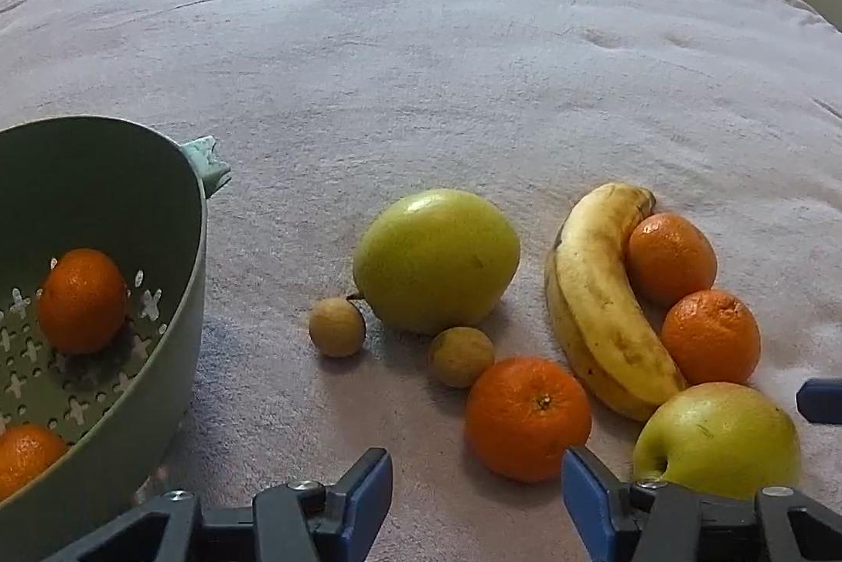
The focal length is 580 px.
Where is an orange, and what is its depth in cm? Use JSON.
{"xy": [526, 412], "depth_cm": 20.2}
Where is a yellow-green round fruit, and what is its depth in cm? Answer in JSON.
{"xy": [436, 262], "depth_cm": 22.6}
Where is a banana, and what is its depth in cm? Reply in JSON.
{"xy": [599, 324], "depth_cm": 23.8}
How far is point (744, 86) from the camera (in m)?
0.48
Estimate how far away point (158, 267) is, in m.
0.23
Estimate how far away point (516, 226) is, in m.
0.31
